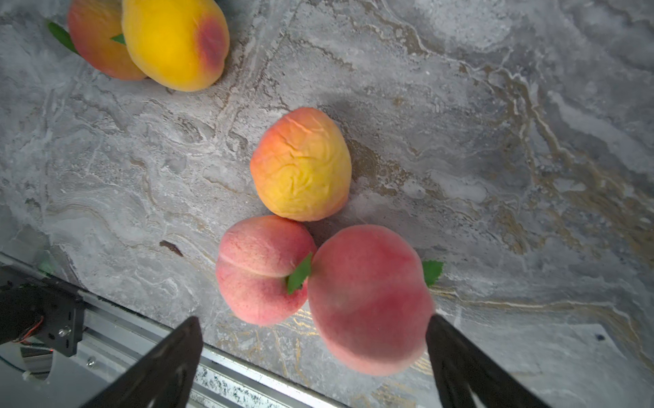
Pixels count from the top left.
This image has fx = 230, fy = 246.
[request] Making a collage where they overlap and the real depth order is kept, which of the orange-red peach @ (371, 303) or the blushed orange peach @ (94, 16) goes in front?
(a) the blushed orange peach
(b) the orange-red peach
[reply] (b) the orange-red peach
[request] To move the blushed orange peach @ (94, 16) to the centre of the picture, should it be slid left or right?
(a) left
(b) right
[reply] (b) right
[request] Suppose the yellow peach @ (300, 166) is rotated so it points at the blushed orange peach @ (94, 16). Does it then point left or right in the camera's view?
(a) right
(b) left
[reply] (b) left
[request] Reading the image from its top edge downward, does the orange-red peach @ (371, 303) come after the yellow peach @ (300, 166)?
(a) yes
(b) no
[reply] (a) yes
